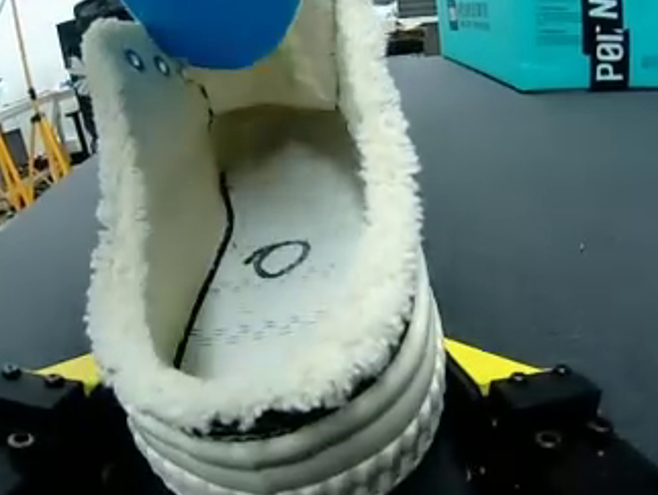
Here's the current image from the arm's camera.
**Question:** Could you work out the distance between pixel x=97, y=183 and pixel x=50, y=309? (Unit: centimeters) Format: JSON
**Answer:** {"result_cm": 17.6}

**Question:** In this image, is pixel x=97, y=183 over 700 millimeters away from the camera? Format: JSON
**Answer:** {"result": false}

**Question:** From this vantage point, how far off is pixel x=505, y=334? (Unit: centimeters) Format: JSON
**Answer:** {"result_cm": 12.5}

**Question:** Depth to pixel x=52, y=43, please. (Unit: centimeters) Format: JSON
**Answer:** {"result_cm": 297.4}

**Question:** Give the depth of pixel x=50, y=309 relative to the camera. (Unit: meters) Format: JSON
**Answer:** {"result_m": 0.155}

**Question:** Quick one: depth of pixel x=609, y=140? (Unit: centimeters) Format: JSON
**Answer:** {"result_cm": 25.4}

